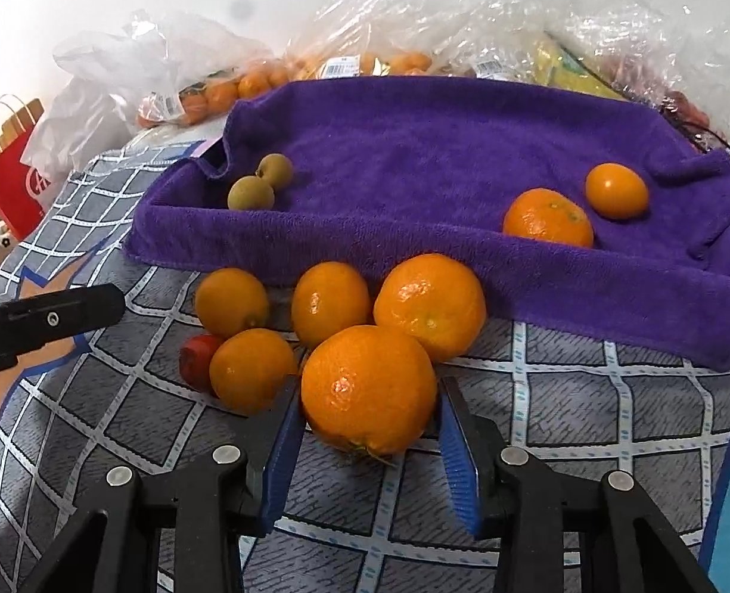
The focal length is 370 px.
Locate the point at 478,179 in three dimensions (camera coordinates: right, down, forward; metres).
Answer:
(0.070, -0.072, 0.210)

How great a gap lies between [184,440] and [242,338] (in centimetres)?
5.1

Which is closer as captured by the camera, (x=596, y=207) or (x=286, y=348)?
(x=286, y=348)

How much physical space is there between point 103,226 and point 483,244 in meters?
0.305

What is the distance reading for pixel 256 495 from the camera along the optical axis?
0.220 ft

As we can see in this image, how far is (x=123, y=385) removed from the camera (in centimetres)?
14.5

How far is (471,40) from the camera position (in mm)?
287

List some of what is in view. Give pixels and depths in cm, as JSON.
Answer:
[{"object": "smaller orange", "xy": [252, 370], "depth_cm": 12.2}, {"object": "small red fruit", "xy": [197, 359], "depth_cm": 13.3}, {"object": "checked cloth", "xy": [602, 424], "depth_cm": 10.9}, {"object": "purple towel", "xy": [423, 155], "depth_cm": 23.5}]

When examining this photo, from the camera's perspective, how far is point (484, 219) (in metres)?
0.186

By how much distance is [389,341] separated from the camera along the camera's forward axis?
4.19 inches

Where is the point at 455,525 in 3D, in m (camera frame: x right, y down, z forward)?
(0.029, 0.074, 0.099)

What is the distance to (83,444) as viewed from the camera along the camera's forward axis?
4.76 inches

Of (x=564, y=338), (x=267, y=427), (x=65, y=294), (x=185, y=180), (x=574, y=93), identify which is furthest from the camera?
(x=574, y=93)

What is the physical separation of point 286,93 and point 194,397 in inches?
10.68

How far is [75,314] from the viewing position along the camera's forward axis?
11.2 centimetres

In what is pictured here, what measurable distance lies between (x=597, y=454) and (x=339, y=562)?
95 mm

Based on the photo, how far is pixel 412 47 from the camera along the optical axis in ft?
1.053

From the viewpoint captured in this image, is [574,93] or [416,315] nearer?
[416,315]
